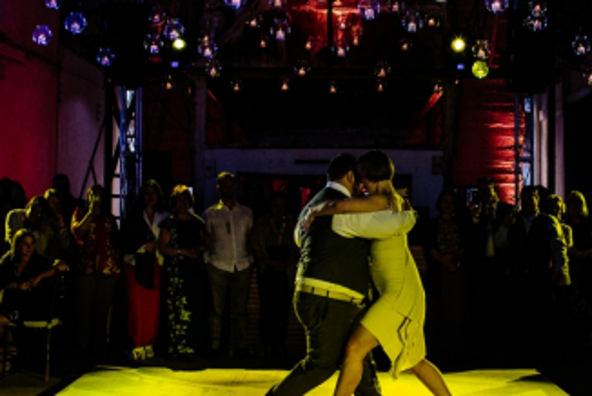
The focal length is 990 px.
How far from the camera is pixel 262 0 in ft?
53.2

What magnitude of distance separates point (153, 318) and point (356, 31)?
8501 mm

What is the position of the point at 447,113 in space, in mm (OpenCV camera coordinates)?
(2750, -1530, 17840)

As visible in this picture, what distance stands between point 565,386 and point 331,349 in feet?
10.6

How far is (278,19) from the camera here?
48.7ft

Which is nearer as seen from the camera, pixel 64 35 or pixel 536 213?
pixel 536 213

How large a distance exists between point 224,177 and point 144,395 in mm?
2557

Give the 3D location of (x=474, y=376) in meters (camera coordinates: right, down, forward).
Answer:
(1.49, 1.49, 8.20)

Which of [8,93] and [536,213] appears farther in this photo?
[8,93]

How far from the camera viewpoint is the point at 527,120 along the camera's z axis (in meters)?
21.1

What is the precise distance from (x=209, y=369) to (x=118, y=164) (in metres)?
11.0

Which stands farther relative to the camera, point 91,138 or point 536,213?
point 91,138

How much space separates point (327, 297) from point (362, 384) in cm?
71

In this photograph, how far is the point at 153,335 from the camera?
31.1 feet

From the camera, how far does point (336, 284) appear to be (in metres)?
5.55

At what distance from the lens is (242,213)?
31.5ft

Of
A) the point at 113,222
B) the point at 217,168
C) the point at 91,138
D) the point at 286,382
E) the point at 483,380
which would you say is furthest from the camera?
the point at 91,138

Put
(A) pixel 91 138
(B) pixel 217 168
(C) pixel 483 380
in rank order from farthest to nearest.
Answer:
(A) pixel 91 138, (B) pixel 217 168, (C) pixel 483 380

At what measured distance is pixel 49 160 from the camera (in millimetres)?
18939

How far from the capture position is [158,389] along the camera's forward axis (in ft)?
25.2

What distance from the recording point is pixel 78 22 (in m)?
10.8

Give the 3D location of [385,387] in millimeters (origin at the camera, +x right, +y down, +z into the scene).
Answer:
(702, 1478, 7698)

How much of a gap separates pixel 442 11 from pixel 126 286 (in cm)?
898
